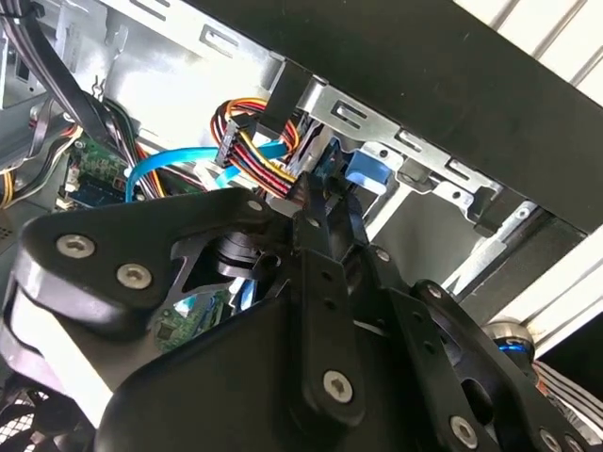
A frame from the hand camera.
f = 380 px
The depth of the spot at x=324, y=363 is 6.6 centimetres.
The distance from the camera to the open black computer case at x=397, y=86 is 11.5 centimetres.
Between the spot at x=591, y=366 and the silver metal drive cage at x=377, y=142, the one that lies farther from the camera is the spot at x=591, y=366.
